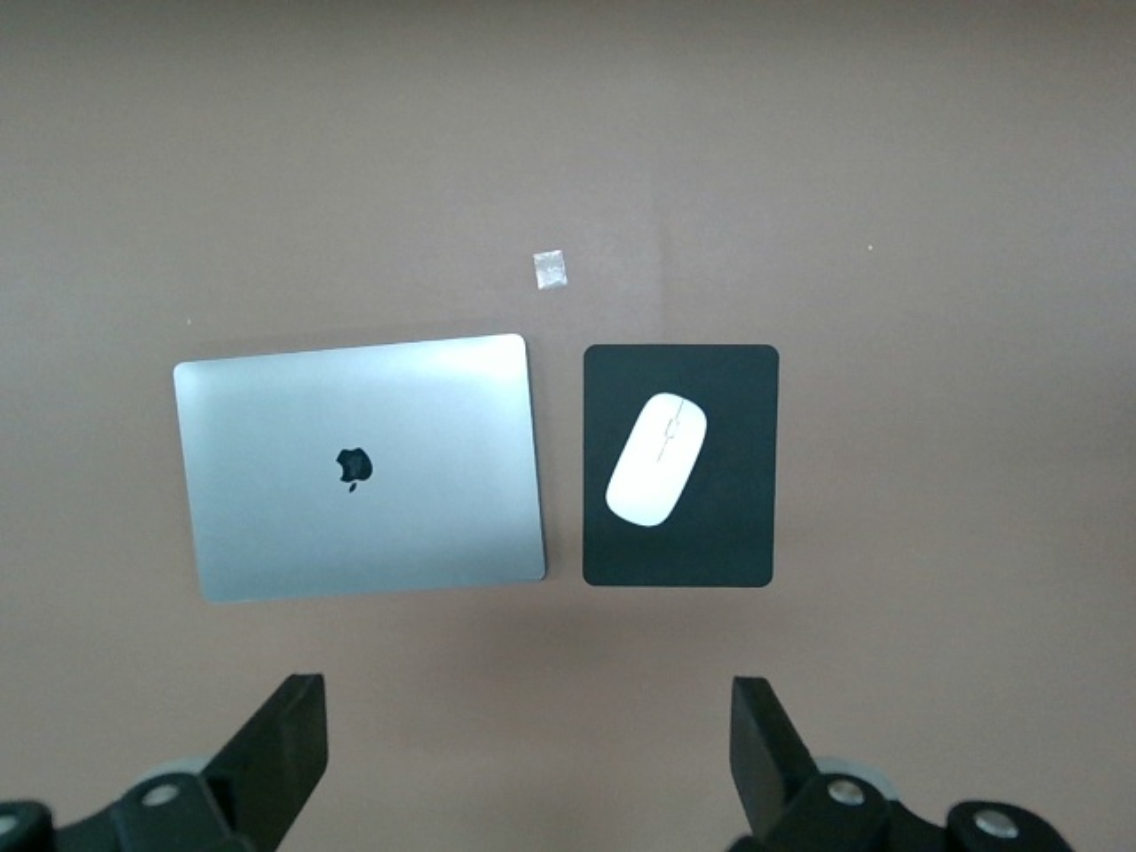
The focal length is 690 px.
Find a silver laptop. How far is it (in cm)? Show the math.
Pixel: (373, 469)
Endpoints: (188, 486), (535, 456)
Apparent span = sqrt((535 - 188)^2 + (486 - 456)^2) = 348 px
Actual span ≈ 30.0 cm
Depth = focal length * actual span / apparent span = 690 * 30.0 / 348 = 59.5 cm
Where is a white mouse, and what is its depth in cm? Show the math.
Pixel: (664, 442)
Endpoints: (629, 521), (684, 400)
Apparent span = sqrt((684 - 629)^2 + (521 - 400)^2) = 133 px
Actual span ≈ 11.3 cm
Depth = focal length * actual span / apparent span = 690 * 11.3 / 133 = 58.6 cm
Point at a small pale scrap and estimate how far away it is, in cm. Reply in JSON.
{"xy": [551, 261], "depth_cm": 57.1}
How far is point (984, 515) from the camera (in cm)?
57.9
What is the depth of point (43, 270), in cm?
58.5
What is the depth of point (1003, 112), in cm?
54.8
